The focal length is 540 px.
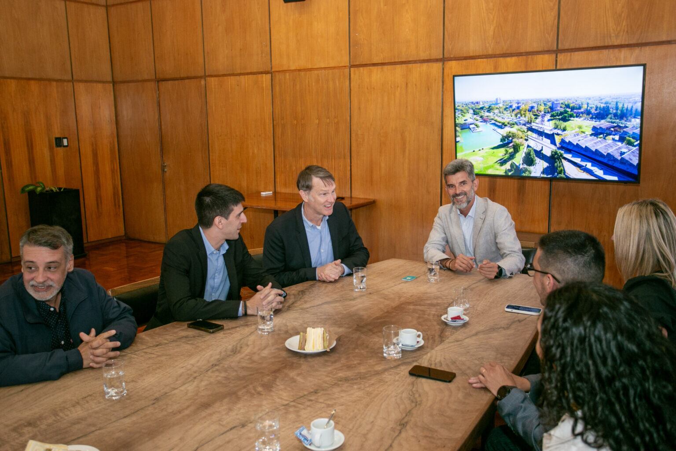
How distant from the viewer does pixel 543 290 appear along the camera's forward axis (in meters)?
2.24

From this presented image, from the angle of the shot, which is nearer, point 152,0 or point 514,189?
point 514,189

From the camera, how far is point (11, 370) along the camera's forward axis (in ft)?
6.48

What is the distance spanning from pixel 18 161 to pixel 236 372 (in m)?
6.94

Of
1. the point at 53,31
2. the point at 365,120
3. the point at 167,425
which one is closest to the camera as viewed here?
the point at 167,425

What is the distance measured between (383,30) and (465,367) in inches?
191

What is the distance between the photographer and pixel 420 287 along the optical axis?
3.20 m

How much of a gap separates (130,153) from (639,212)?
25.9ft

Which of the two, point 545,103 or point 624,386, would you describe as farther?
point 545,103

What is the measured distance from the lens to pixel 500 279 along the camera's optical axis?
11.0 ft

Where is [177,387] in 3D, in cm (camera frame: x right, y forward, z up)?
(-58, 197, -59)

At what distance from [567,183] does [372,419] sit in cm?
417

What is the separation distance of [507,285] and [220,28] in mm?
5854

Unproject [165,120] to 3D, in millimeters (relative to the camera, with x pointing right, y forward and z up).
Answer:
(-2626, 8281, 1600)

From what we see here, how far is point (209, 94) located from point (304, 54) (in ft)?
5.65

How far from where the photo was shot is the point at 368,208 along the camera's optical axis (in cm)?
654

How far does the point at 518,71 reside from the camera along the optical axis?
5164mm

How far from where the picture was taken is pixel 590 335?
1.35m

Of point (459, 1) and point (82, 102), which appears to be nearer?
point (459, 1)

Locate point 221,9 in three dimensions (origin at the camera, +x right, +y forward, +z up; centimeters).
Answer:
(-159, 741, 295)

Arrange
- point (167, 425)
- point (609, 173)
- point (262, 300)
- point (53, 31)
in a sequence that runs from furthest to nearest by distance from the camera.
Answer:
point (53, 31)
point (609, 173)
point (262, 300)
point (167, 425)

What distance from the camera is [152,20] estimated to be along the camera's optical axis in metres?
8.12

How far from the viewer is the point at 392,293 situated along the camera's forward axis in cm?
307
